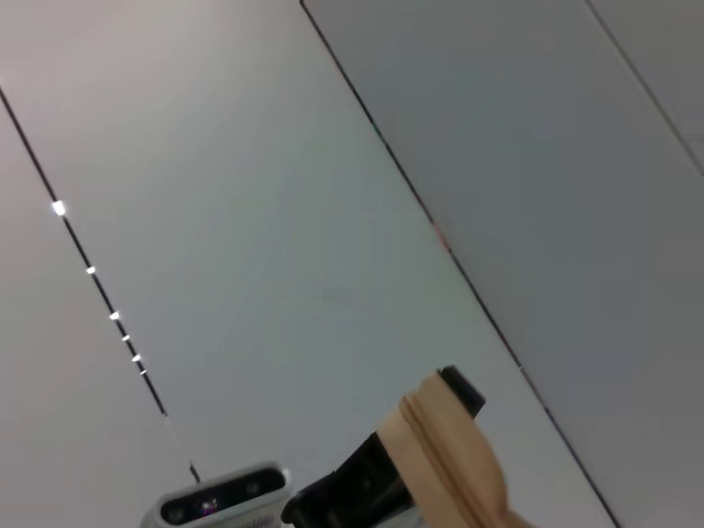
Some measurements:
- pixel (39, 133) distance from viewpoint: 872 mm
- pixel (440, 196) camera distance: 903 mm
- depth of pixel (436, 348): 892 mm
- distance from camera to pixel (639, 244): 648 mm
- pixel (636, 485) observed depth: 817 mm
